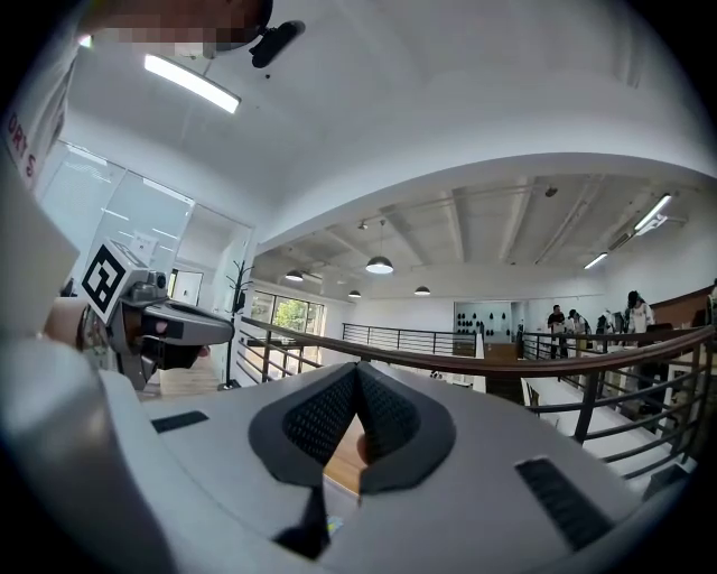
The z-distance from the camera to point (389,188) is 46 in.
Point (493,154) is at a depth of 29 in.
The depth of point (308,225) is 70 in.
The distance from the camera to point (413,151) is 43 in.
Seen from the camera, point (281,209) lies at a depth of 90 in.
